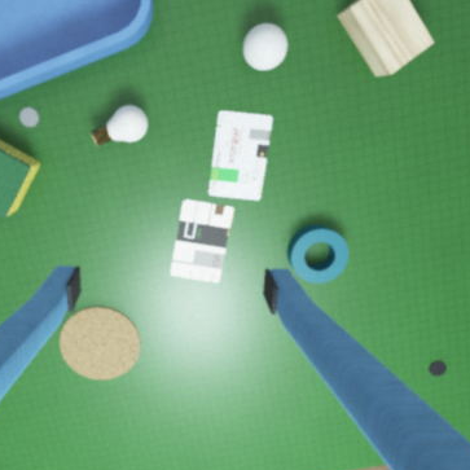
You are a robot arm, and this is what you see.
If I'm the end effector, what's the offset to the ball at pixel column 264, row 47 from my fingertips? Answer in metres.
0.080 m to the right, then 0.099 m up, then 0.259 m forward.
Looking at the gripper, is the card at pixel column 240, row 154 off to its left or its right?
Right.
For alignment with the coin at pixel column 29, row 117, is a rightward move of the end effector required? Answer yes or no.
No.
